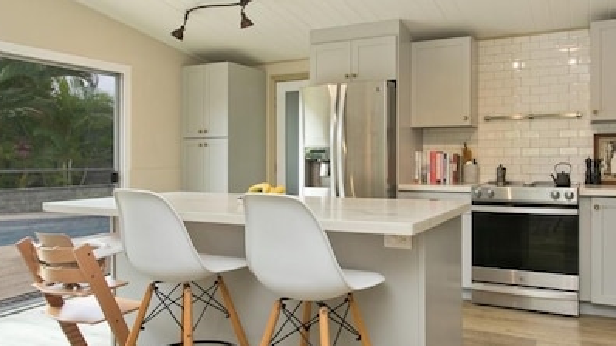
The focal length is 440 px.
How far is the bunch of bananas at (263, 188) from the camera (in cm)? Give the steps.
Edge pixels: (247, 189), (285, 191)
Actual span ≈ 18.0 cm
Span in the image = √((285 − 247)² + (191 − 189)²) = 38 px
Distance from the camera = focal length × actual span ÷ span in the image = 440 × 18.0 ÷ 38 = 208.4 cm
